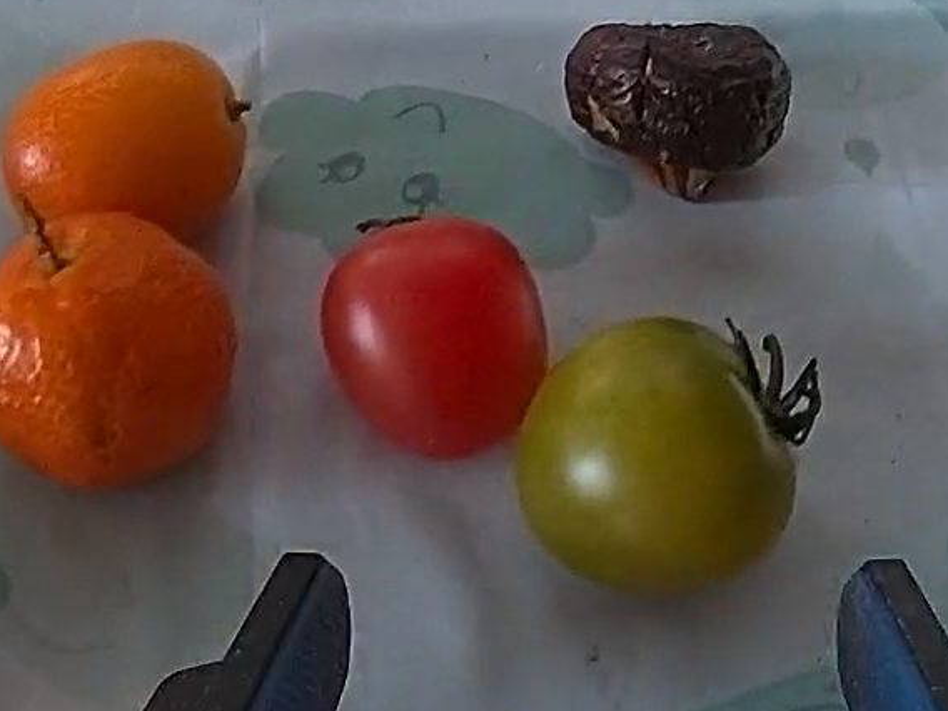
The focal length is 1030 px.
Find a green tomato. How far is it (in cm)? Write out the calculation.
Position in the image: (653, 439)
Edges: (526, 417), (792, 489)
Size in the image = √((792 − 526)² + (489 − 417)²) = 276 px
Actual size ≈ 3.5 cm
Depth = focal length × actual size ÷ size in the image = 1030 × 3.5 ÷ 276 = 13.1 cm
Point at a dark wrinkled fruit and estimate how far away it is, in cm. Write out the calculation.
Position in the image: (690, 99)
Edges: (569, 110), (786, 110)
Size in the image = 786 − 569 = 217 px
Actual size ≈ 3.6 cm
Depth = focal length × actual size ÷ size in the image = 1030 × 3.6 ÷ 217 = 17.1 cm
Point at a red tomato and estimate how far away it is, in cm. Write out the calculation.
Position in the image: (431, 302)
Edges: (409, 220), (461, 456)
Size in the image = √((461 − 409)² + (456 − 220)²) = 242 px
Actual size ≈ 3.3 cm
Depth = focal length × actual size ÷ size in the image = 1030 × 3.3 ÷ 242 = 14.0 cm
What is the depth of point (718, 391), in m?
0.12
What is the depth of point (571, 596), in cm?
14.1
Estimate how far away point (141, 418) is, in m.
0.13
